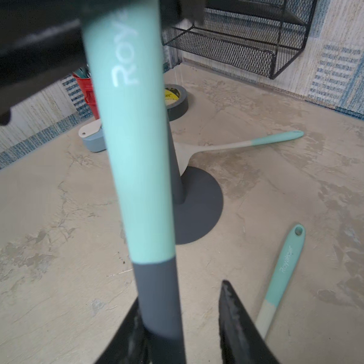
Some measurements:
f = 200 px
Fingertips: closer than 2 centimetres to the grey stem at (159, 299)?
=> no
